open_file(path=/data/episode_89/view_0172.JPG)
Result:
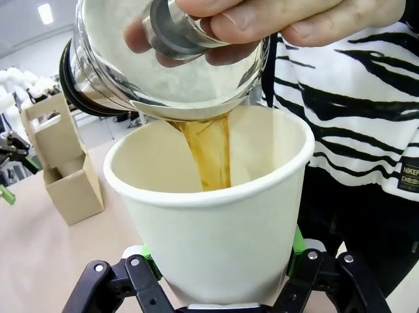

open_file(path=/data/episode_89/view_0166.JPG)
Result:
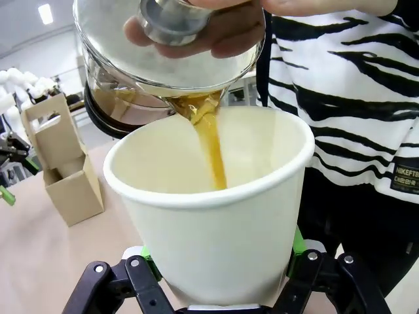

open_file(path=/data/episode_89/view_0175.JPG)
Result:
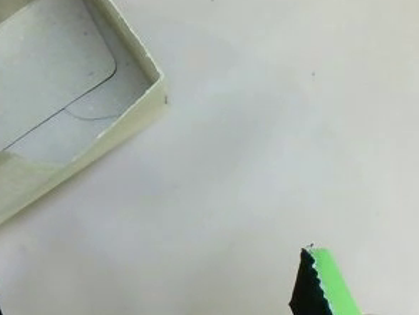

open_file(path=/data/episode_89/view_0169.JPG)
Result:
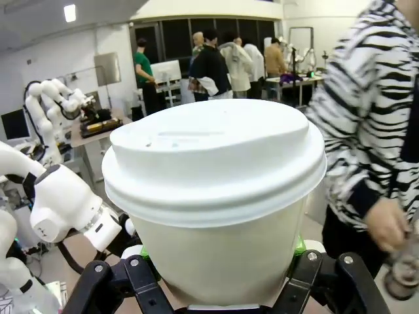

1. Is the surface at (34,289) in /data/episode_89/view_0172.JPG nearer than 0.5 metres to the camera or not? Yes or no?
yes
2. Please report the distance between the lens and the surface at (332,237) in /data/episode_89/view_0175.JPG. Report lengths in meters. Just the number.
0.24
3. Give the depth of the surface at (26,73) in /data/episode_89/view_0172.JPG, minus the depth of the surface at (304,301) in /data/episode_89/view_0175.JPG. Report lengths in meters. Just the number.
1.72
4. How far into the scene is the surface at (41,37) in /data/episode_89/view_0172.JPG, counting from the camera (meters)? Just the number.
4.31
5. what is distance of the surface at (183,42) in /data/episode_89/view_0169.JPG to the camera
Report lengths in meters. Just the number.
6.27
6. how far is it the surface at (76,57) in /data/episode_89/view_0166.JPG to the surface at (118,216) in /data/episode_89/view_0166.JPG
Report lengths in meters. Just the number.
6.31
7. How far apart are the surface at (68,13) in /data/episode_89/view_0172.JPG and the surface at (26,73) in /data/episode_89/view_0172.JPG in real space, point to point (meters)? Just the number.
2.90
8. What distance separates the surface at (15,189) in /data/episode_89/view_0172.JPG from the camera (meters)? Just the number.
0.58
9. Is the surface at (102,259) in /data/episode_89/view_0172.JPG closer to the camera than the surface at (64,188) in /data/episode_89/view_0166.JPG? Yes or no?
yes
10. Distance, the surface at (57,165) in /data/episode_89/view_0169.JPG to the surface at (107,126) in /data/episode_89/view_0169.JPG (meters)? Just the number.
1.72
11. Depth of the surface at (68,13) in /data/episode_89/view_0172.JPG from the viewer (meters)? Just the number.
3.59
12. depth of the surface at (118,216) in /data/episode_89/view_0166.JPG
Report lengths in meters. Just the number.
0.39
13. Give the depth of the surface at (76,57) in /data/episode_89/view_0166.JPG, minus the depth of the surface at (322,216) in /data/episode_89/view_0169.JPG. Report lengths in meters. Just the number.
3.02
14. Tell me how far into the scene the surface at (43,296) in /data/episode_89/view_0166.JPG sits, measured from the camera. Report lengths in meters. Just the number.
0.24
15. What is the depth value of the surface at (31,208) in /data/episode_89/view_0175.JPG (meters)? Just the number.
0.23
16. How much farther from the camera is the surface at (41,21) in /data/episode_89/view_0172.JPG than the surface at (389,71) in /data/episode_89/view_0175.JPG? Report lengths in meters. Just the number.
3.03
